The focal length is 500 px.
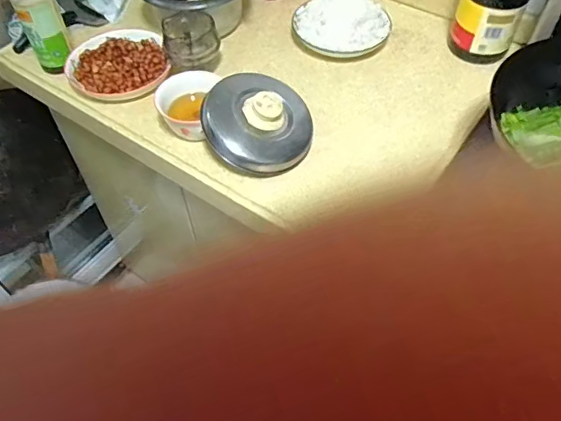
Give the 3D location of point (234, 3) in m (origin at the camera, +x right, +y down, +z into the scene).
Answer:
(-0.084, -0.376, 0.899)

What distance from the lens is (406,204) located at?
71.4 cm

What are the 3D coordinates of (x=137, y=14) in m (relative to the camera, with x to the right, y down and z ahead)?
(-0.278, -0.382, 0.963)

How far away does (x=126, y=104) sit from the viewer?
79.4cm

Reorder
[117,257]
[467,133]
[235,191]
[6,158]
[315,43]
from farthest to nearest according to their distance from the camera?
1. [117,257]
2. [6,158]
3. [315,43]
4. [467,133]
5. [235,191]

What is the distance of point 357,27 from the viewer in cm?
84.4

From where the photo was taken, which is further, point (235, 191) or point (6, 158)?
point (6, 158)

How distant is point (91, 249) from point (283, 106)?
2.570ft

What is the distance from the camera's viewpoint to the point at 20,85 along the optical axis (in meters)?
0.894

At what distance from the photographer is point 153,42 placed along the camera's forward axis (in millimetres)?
875

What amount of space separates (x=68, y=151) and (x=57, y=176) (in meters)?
0.061

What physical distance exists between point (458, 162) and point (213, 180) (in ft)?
1.211

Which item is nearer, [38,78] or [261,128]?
[261,128]

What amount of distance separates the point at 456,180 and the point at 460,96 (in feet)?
0.564

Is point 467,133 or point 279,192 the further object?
point 467,133

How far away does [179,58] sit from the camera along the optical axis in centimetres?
81.3

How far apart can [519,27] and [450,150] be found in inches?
11.33

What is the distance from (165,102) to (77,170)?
0.467 m

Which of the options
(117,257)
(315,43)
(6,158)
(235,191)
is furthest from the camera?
(117,257)

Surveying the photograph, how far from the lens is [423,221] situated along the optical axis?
0.706 metres

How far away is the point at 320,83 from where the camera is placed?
84.7cm

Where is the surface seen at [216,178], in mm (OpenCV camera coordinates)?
(-91, -46, 712)

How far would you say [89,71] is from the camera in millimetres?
837
